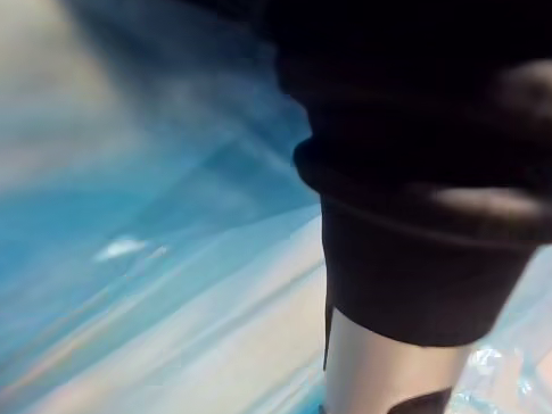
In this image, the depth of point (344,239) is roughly 7.3 centimeters.
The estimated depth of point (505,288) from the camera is 7.2 centimeters.
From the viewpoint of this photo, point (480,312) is 7.2 centimeters away.
